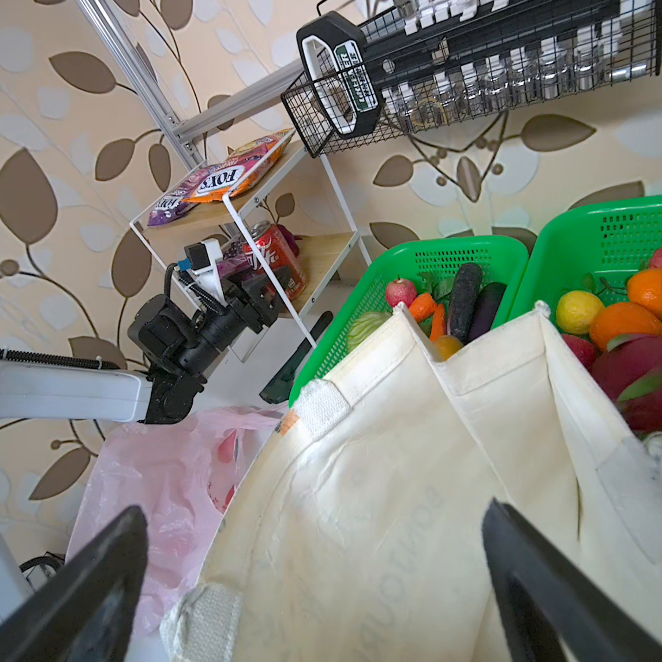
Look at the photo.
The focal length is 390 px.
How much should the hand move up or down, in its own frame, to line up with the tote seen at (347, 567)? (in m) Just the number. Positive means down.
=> 0.239
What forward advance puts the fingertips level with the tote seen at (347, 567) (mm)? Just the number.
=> 135
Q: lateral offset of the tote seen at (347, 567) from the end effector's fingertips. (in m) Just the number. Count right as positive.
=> 0.027
